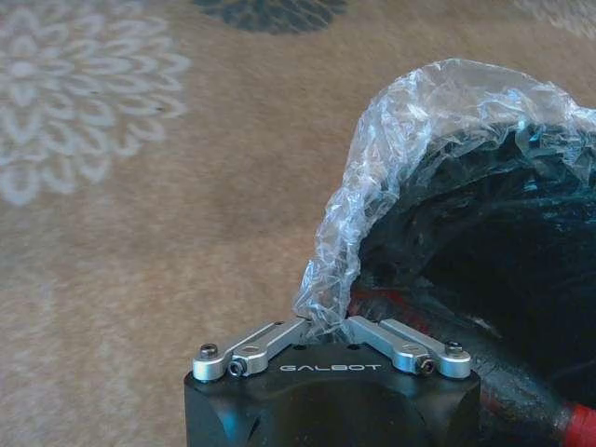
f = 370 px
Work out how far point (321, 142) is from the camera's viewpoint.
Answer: Roughly 572 mm
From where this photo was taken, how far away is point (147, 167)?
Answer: Roughly 491 mm
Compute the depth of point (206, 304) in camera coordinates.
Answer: Roughly 428 mm
